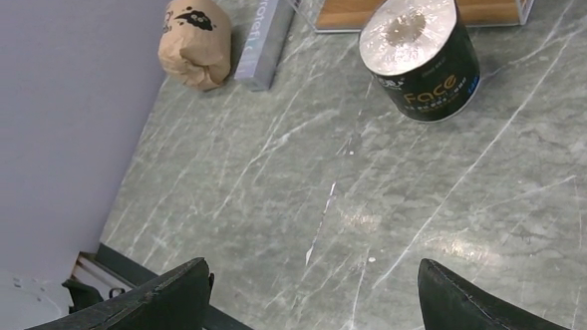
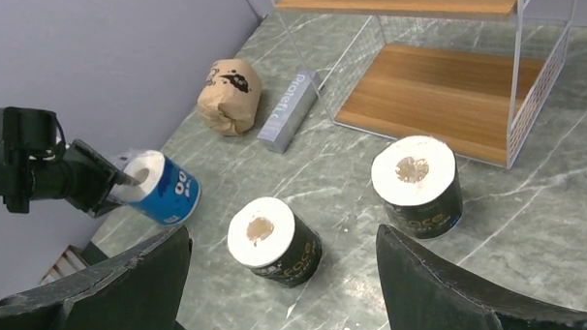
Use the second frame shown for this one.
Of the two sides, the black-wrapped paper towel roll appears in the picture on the right.
